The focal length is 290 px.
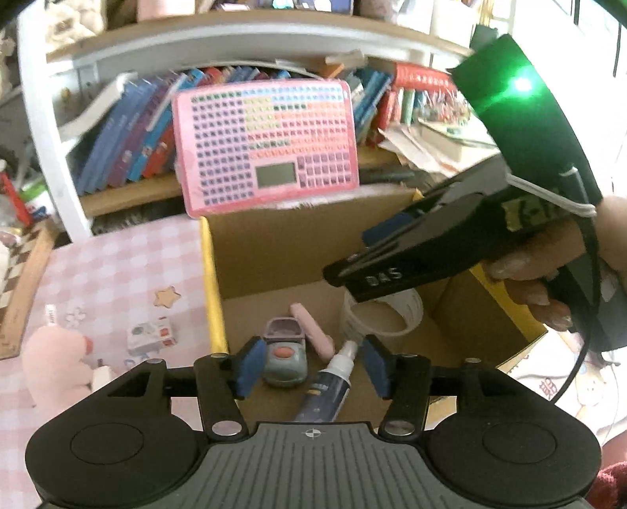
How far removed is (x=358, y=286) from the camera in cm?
15.8

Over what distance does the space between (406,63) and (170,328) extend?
0.706 metres

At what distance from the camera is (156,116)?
42.3cm

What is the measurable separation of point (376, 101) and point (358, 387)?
1.829 feet

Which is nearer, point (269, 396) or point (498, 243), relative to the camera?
point (498, 243)

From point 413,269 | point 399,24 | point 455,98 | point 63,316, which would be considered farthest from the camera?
point 455,98

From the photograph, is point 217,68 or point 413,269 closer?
point 413,269

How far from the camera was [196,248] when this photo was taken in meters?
0.404

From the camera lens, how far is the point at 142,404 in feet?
0.201

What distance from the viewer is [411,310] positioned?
0.984ft

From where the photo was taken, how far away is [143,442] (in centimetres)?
4.7

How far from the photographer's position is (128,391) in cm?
7.1

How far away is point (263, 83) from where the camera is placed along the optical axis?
1.434ft

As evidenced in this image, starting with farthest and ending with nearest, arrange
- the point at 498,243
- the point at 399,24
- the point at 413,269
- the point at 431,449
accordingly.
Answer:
1. the point at 399,24
2. the point at 413,269
3. the point at 498,243
4. the point at 431,449

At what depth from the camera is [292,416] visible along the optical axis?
0.236 meters

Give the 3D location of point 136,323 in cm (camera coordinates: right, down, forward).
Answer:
(-21.0, 7.9, 29.7)

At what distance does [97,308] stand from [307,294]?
280 millimetres

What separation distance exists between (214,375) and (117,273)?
1.213 ft

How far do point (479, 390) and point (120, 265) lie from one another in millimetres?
447

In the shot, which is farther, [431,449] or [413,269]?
[413,269]

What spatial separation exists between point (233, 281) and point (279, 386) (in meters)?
0.128

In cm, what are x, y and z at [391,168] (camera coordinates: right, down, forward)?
(18.0, -20.0, 64.9)

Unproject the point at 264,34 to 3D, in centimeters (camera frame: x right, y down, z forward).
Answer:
(-10.9, -49.8, 52.3)
